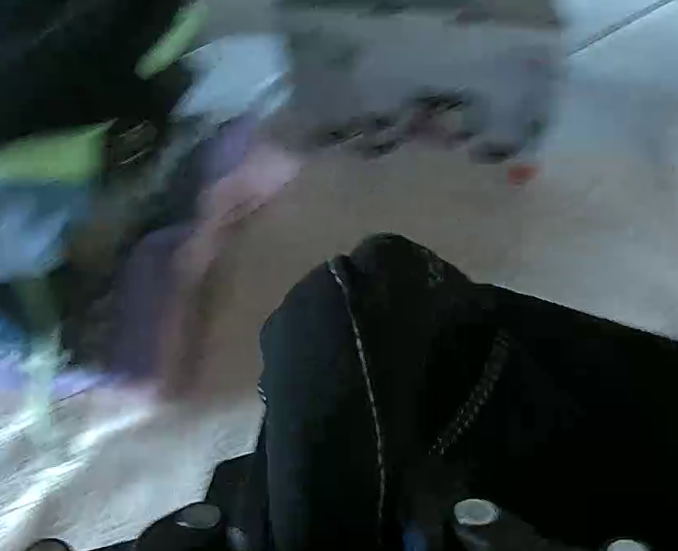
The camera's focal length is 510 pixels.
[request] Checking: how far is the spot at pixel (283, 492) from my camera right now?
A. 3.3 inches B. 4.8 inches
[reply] A.
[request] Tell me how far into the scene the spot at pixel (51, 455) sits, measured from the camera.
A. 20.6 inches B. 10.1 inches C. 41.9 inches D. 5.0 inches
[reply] B.
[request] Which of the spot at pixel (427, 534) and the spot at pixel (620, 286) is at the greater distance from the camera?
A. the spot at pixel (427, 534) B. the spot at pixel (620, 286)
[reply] B.
